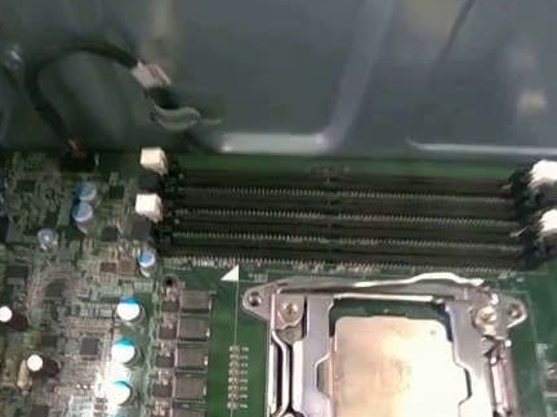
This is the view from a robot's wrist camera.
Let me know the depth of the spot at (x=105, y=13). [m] It's roughly 0.155 m from the lens.
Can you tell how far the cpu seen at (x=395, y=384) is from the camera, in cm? It's 16.9 cm away.
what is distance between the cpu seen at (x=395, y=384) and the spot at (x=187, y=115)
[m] Around 0.122 m, point to point.
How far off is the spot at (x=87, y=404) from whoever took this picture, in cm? The spot at (x=87, y=404) sits about 16.5 cm away.
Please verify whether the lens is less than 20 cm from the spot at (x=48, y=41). Yes
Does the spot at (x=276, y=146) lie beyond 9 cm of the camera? Yes
